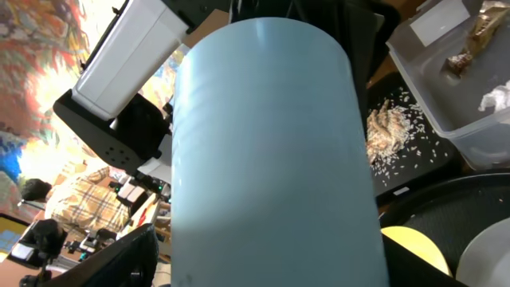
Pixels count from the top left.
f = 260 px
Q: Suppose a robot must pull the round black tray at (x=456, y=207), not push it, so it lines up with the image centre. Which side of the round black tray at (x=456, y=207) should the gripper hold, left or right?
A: Left
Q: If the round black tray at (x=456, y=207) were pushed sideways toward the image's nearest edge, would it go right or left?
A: Right
